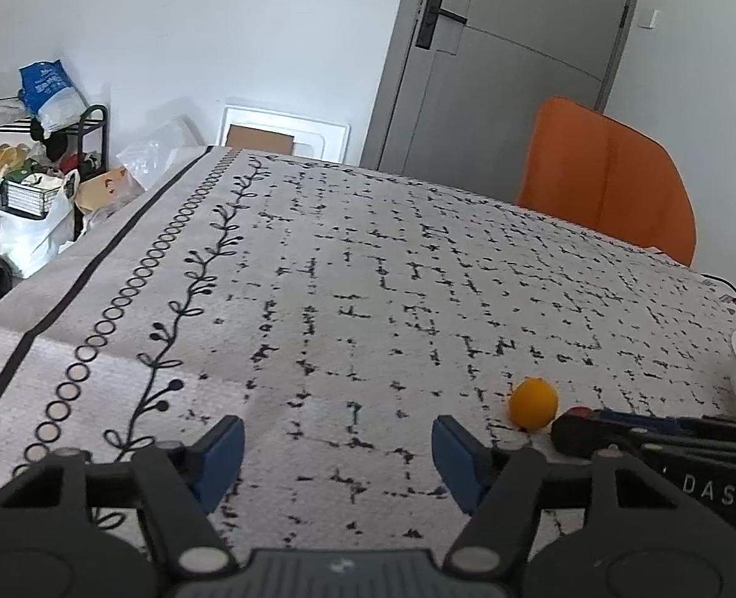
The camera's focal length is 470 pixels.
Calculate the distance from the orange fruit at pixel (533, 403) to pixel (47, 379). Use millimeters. It comes to 215 mm.
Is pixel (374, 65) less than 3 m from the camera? yes
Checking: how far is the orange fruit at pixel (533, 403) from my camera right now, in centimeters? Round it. About 20 cm from the camera.
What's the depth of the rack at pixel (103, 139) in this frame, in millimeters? About 1519 mm.
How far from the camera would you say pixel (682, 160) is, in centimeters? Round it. Maybe 114 cm.
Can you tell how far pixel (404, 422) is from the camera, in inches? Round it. Maybe 8 in.
